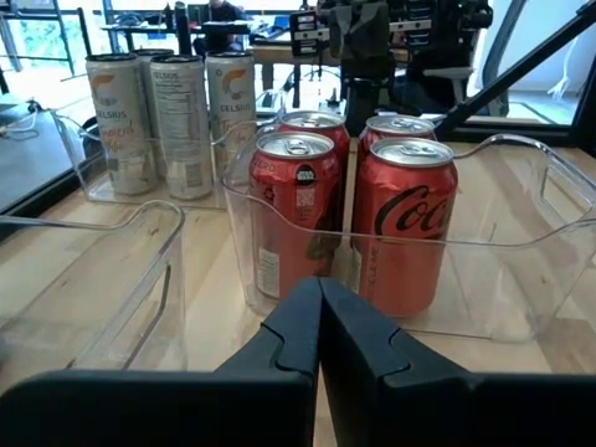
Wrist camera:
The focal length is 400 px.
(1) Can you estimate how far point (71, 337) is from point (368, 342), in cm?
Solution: 25.9 centimetres.
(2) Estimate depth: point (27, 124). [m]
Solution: 2.977 metres.
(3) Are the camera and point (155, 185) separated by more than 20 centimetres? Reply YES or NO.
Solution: YES.
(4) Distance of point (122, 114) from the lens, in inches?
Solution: 17.4 inches.
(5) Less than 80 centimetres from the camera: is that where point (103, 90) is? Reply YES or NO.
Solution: YES.
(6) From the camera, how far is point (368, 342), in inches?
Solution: 2.7 inches.
